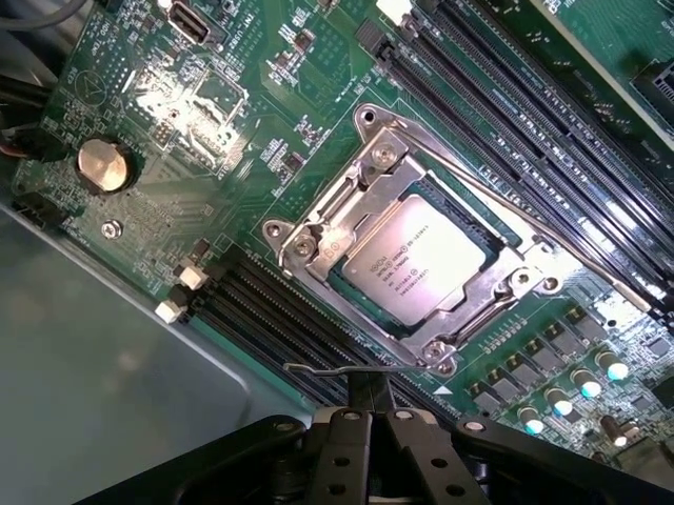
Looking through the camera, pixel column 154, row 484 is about 7.5 centimeters away.
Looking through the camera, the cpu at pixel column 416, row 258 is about 15.6 centimeters away.
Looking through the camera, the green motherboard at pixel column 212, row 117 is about 15.3 centimeters away.
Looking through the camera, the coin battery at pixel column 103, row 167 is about 15.9 centimeters away.
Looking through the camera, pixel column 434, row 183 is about 14.8 centimeters away.
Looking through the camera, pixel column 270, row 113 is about 15.0 centimeters away.
